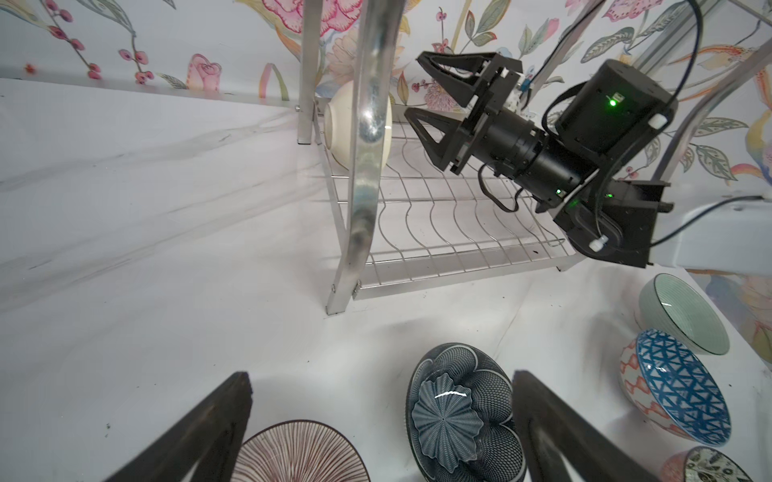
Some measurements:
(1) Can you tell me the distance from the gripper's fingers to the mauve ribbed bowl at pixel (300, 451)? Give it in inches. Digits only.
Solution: 6.7
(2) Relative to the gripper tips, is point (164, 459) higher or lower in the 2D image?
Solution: lower
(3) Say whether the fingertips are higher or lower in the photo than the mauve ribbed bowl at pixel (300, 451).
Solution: higher
